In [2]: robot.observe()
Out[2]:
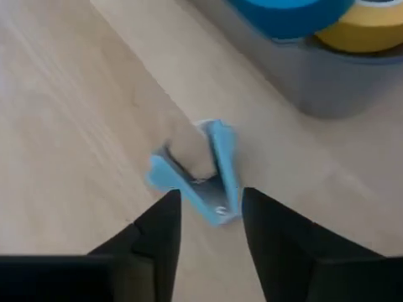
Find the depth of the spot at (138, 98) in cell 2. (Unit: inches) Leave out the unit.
7.6
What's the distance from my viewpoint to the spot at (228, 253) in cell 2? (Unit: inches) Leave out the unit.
6.0
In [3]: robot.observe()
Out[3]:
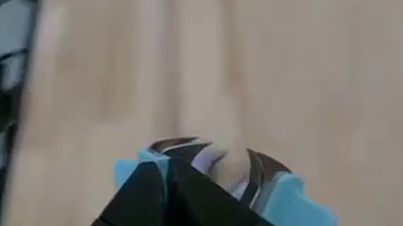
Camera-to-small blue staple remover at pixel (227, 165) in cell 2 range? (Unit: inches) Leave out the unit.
5.9
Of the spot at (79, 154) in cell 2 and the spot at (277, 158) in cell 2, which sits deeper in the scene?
spot at (79, 154) in cell 2
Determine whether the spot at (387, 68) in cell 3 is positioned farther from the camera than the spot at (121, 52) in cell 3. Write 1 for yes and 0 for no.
0
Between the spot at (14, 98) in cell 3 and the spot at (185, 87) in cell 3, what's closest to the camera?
spot at (185, 87) in cell 3
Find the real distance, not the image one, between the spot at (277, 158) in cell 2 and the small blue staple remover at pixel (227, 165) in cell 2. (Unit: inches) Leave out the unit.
1.2
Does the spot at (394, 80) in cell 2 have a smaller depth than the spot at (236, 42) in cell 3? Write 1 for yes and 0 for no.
1
